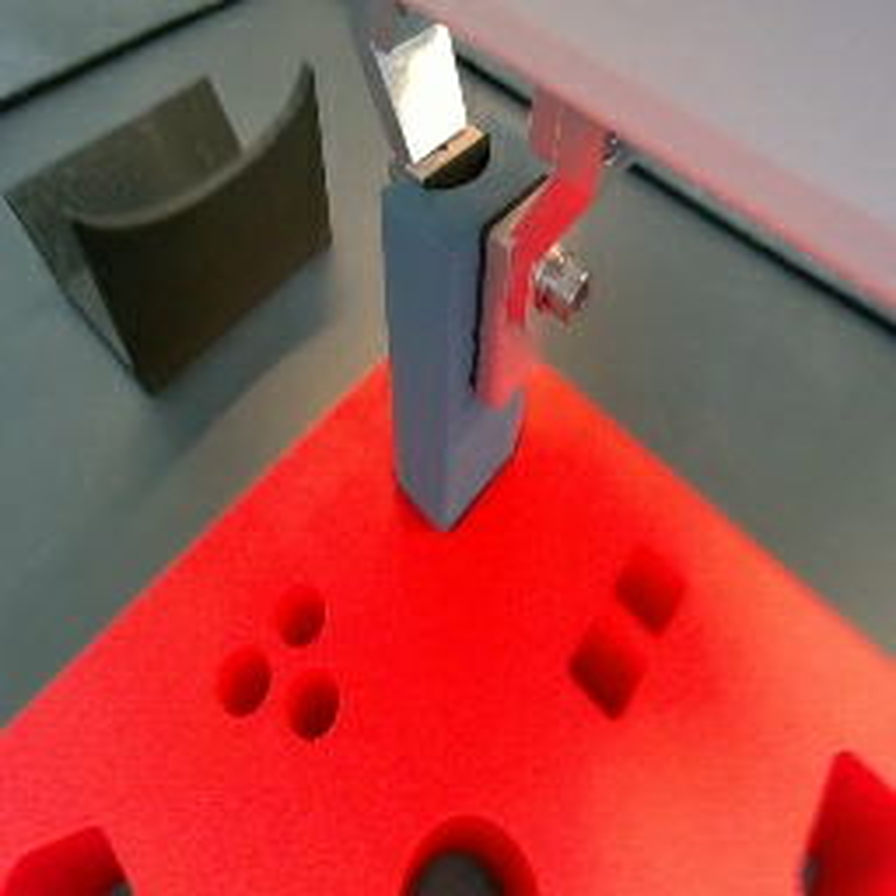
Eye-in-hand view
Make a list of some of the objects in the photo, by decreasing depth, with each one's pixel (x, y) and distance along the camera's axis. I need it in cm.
- dark gray curved bracket: [162, 232]; 22.7 cm
- red board with holes: [589, 684]; 17.9 cm

